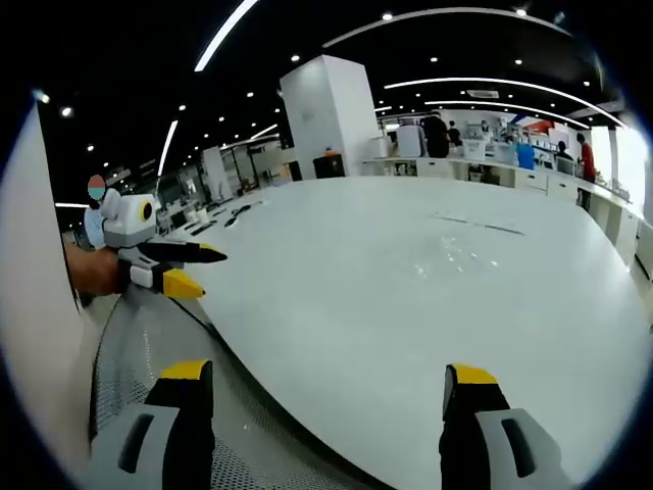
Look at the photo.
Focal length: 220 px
whats closer to the camera the point at (485, 253) or the point at (316, 138) That's the point at (485, 253).
Depth of the point at (463, 347) from the viewer? The camera is 0.21 meters from the point at (463, 347).
Quick check: how far is the point at (463, 347) from the point at (260, 144)? Approximately 7.22 meters.
The point at (489, 320) or the point at (369, 232): which one is farther away from the camera? I'd go with the point at (369, 232).
how far the point at (196, 232) from the point at (489, 320) Somewhere around 1.26 meters.
What's the distance from my viewpoint to the point at (260, 144)? 5.87 meters or so.
What's the depth to the point at (196, 232)? Looks like 1.02 meters.
